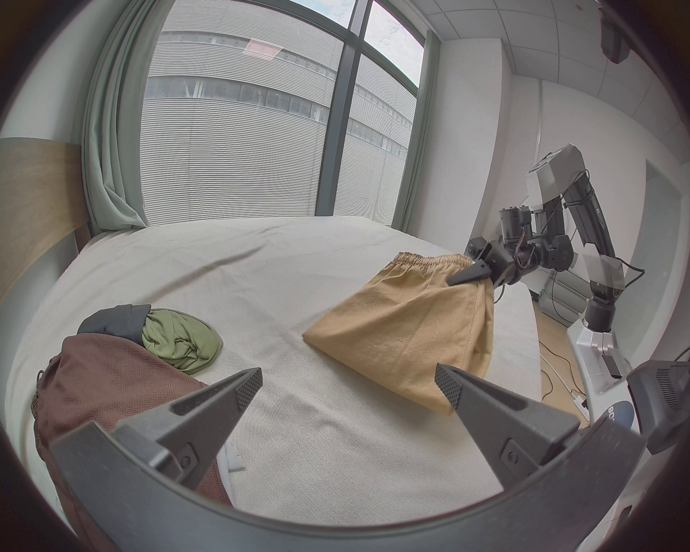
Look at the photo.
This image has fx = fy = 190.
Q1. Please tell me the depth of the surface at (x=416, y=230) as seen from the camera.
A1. Approx. 204 cm.

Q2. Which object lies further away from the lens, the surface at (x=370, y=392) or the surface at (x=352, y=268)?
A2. The surface at (x=352, y=268).

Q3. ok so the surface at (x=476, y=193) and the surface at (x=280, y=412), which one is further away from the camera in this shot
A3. The surface at (x=476, y=193).

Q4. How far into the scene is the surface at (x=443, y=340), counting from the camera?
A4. Approx. 20 cm.

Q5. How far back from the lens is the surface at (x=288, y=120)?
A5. Approx. 103 cm.

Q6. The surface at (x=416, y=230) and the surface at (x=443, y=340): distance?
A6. Approx. 206 cm.

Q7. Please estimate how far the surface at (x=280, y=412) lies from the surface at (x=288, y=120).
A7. Approx. 154 cm.

